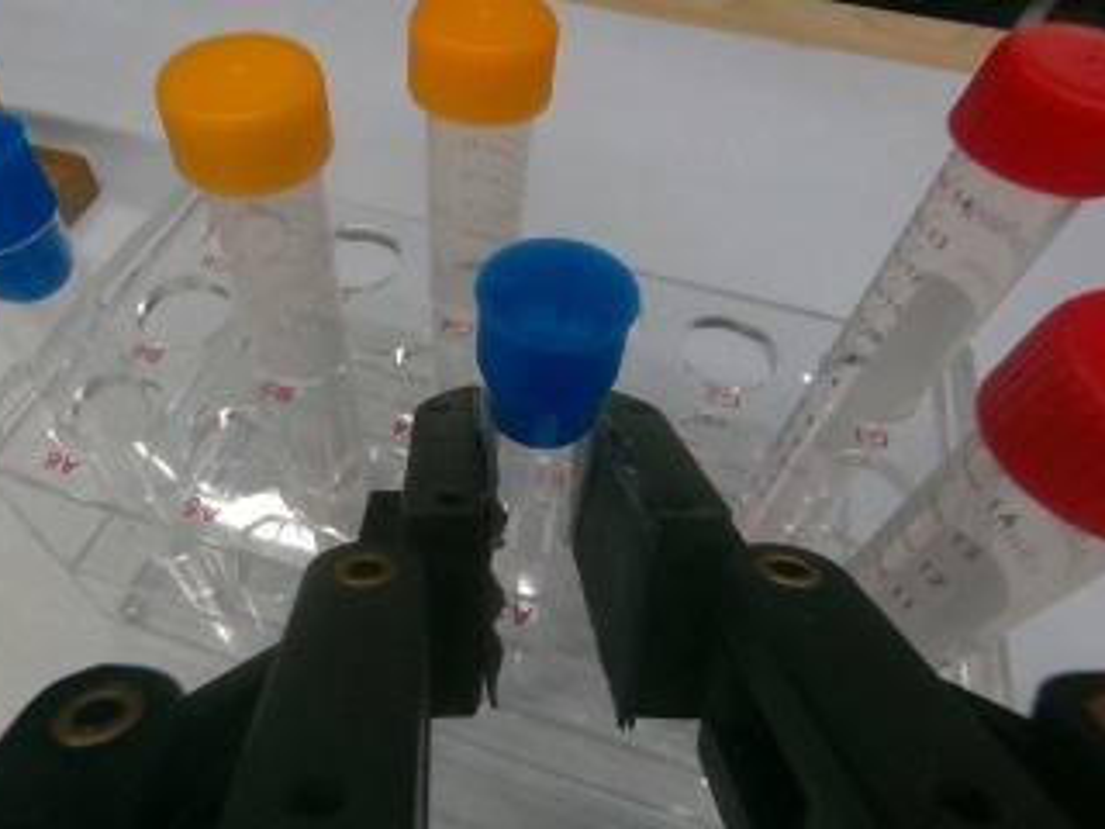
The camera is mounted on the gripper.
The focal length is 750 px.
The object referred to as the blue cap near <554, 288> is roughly 1.9 centimeters long.
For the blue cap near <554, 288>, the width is 1.2 centimeters.
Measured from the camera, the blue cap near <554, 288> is 6.4 centimeters away.
